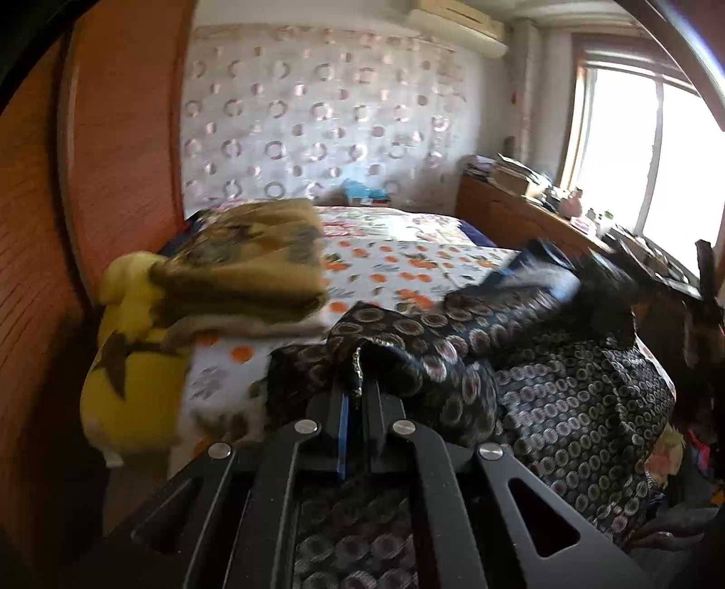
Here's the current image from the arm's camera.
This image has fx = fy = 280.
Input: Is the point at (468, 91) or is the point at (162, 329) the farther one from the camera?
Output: point at (468, 91)
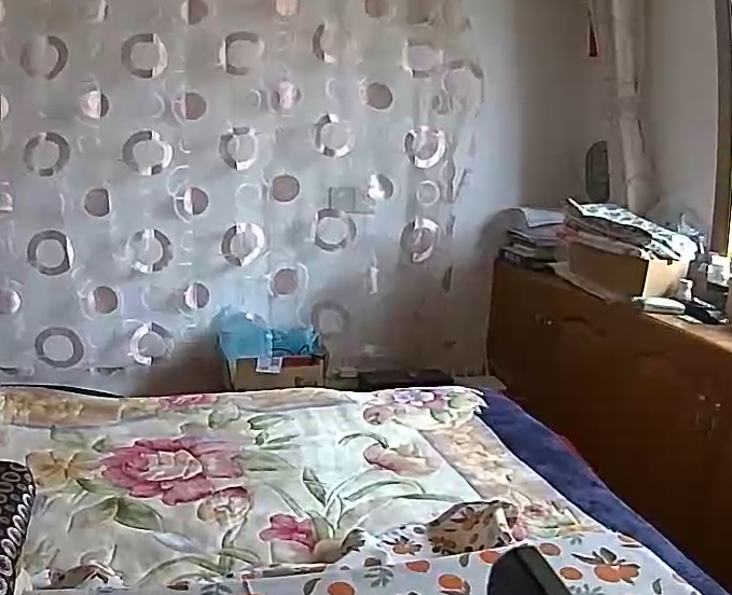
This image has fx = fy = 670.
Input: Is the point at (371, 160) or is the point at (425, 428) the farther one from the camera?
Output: point at (371, 160)
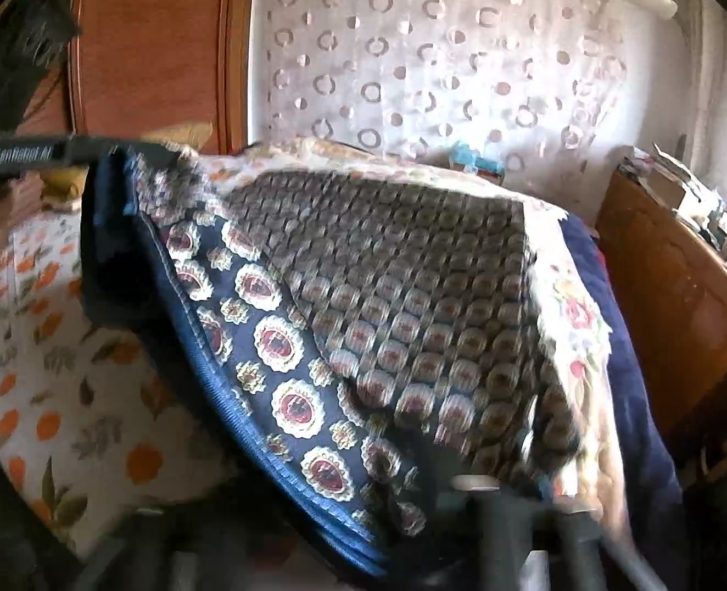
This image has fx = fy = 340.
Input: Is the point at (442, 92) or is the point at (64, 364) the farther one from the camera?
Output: point at (442, 92)
